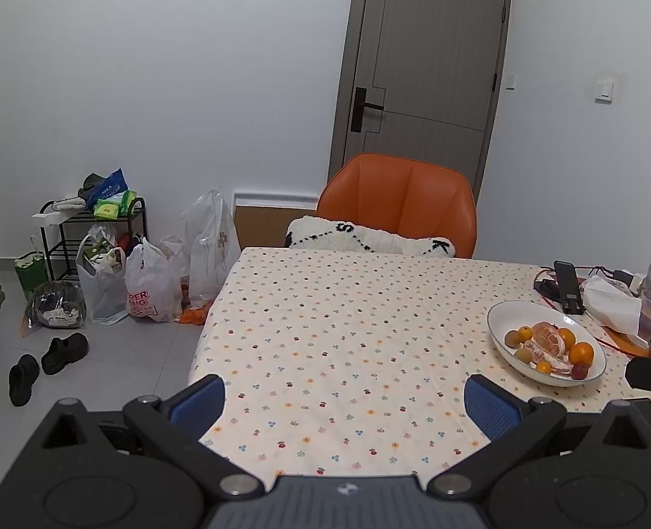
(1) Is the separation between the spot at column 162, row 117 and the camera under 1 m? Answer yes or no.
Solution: No.
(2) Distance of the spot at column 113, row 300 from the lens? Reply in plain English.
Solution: Roughly 1.56 m from the viewpoint.
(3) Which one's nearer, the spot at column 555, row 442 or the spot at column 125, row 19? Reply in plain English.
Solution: the spot at column 555, row 442
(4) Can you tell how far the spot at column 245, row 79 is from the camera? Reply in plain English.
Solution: Close to 1.65 m.
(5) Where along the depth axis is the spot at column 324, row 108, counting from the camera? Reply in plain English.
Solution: Roughly 1.76 m.
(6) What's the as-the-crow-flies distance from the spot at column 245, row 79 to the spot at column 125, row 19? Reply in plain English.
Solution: ~0.81 m
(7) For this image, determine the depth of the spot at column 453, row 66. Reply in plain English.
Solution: 1.69 m from the camera.
